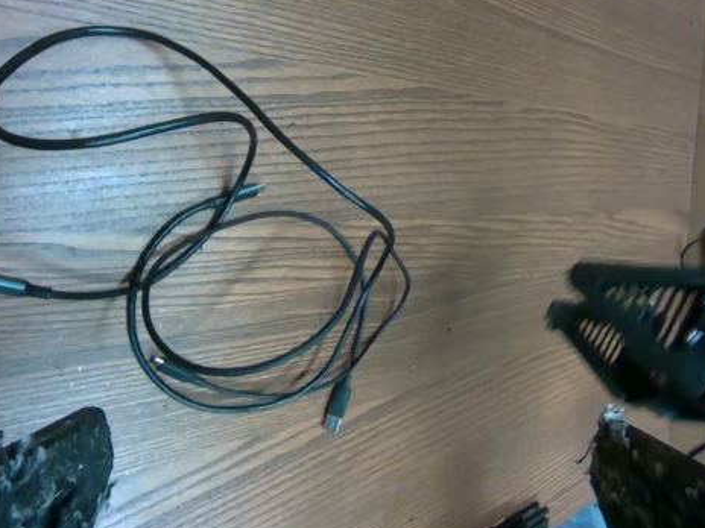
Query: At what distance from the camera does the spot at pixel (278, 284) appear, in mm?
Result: 381 mm
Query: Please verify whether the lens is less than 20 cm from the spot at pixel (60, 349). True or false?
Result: false
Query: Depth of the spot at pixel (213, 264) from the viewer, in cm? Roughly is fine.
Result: 35 cm
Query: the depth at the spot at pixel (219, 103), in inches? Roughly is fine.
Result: 13 in
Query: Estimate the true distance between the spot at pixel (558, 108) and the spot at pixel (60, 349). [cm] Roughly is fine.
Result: 55 cm
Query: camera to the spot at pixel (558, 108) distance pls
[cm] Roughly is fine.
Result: 57 cm
